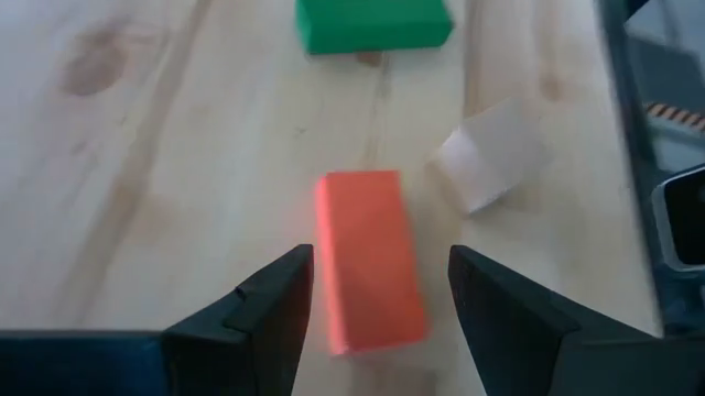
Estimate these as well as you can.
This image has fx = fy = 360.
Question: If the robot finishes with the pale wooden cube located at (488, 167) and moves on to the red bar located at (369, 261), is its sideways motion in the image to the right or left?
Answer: left

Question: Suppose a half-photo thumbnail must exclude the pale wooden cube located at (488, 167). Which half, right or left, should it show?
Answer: left

